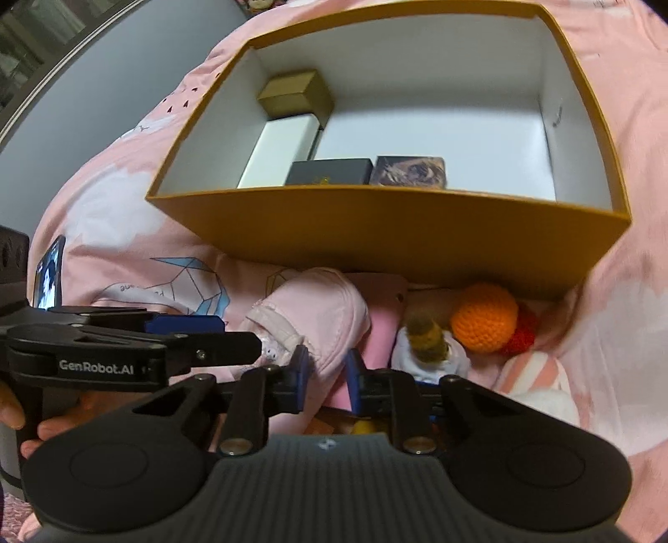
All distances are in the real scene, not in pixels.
The direct distance between the point at x=275, y=281 and the point at x=76, y=295 works out to nineteen centimetres.
The point at x=153, y=99 and the point at x=424, y=431 sit about one hundred seventy centimetres from each other.
The distance separating the point at x=194, y=277 and the point at x=265, y=120 is roughly nineteen centimetres.
